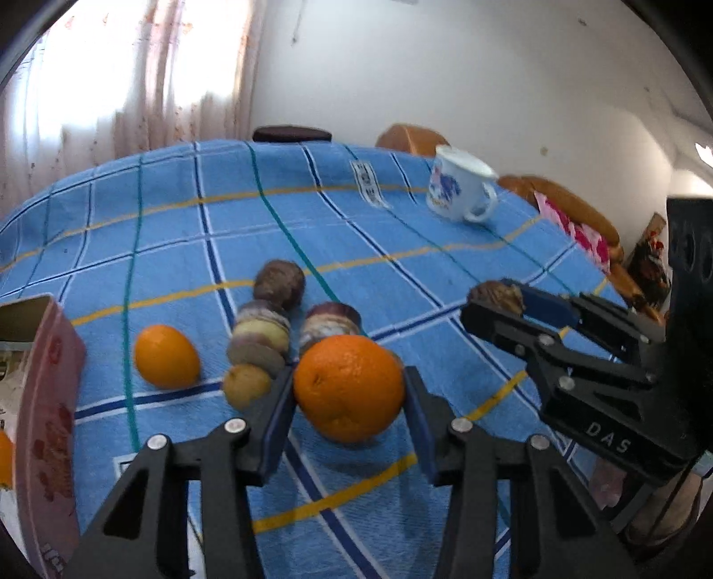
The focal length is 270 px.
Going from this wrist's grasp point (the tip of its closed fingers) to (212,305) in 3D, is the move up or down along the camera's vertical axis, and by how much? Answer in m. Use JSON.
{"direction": "up", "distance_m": 0.034}

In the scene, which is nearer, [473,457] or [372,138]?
[473,457]

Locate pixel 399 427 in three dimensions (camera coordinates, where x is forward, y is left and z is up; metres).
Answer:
(0.137, -0.028, -0.067)

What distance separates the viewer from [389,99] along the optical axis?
181.6 cm

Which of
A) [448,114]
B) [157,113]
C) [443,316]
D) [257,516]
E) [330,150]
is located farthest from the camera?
[448,114]

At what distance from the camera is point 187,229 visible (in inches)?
9.20

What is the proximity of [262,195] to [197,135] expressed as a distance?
1628 mm

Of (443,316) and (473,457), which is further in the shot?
(443,316)

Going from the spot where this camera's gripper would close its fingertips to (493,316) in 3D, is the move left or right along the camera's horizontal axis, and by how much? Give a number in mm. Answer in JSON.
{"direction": "right", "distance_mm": 70}

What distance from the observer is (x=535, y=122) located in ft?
5.637

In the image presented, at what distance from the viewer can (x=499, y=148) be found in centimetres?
197.9

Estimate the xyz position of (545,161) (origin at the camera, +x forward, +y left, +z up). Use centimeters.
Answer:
(196.7, -203.3, 148.0)

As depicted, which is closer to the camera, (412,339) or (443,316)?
(412,339)

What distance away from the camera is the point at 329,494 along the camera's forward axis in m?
0.104

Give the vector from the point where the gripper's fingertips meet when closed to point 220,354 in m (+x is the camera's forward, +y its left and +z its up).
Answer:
(0.018, 0.076, 0.005)

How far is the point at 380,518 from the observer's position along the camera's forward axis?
98 millimetres

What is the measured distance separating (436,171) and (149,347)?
0.406 meters

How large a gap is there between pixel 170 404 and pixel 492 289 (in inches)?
7.27

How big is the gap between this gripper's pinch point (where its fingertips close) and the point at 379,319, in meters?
0.073

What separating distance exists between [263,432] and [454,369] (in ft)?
0.456

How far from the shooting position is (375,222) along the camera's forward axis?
311 mm

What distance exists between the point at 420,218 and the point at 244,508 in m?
0.373

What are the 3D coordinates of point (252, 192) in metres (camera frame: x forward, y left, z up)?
(0.301, 0.118, 0.138)

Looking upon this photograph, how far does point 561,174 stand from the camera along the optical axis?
201.4cm

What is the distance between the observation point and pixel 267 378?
12.8cm

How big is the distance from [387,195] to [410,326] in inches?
10.33

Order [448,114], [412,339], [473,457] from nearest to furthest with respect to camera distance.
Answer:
[473,457] → [412,339] → [448,114]
